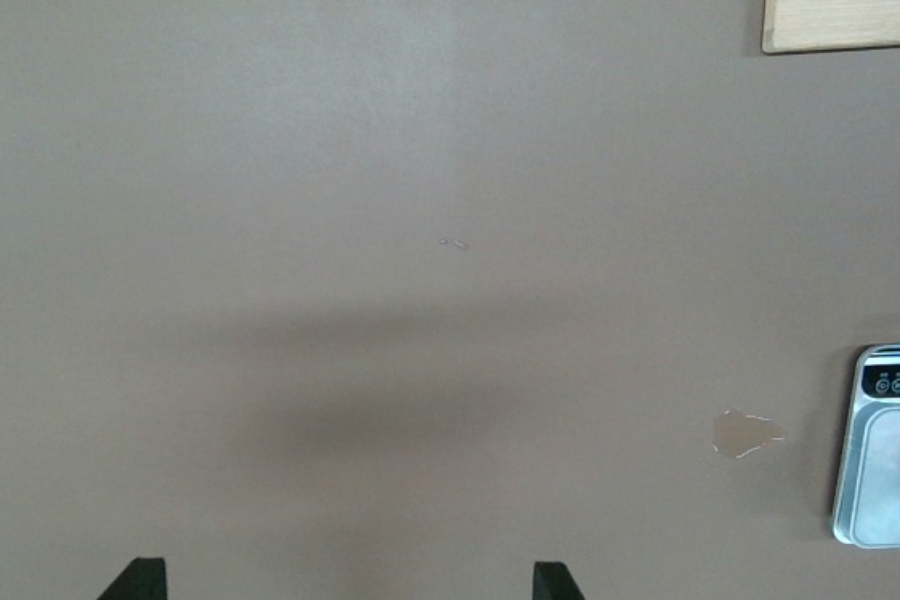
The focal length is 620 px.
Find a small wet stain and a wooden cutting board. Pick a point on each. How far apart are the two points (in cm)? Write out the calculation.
Small wet stain: pixel (741, 433), depth ≈ 59.4 cm
Wooden cutting board: pixel (830, 0), depth ≈ 49.2 cm
Difference across the image ≈ 36.1 cm
Depth difference = 59.4 - 49.2 = 10.2 cm
Distance = √(difference across the image² + depth difference²) = √(36.1² + 10.2²) = 37.5 cm
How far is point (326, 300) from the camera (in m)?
0.555
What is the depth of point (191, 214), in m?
0.534
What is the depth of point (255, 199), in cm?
53.2
